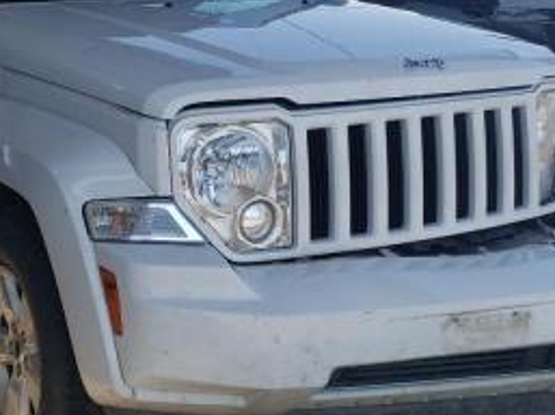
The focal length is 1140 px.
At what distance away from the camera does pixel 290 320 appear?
285 centimetres

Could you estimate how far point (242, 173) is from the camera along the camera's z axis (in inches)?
118

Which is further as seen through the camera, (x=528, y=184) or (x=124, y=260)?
(x=528, y=184)

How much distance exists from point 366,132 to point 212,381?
2.65 ft

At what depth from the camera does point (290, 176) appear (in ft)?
9.95

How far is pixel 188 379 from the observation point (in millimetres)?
2881

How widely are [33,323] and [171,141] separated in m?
0.73

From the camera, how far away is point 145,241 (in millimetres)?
2916

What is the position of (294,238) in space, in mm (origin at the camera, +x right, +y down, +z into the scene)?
(44, 83, 3027)

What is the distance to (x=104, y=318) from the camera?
2.92 metres

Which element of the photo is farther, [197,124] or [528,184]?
[528,184]

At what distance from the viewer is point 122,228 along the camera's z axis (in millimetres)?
2940

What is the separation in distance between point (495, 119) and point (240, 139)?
33.9 inches

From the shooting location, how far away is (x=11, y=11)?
3858mm

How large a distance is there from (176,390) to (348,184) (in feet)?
2.37

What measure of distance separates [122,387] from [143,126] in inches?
26.8

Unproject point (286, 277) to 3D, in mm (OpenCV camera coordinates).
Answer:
(21, 181, 2953)

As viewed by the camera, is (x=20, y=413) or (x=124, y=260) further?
(x=20, y=413)

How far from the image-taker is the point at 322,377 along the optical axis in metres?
2.90

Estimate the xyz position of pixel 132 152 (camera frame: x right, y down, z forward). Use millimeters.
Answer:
(-382, -145, 2985)

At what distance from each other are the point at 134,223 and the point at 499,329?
1.01 metres
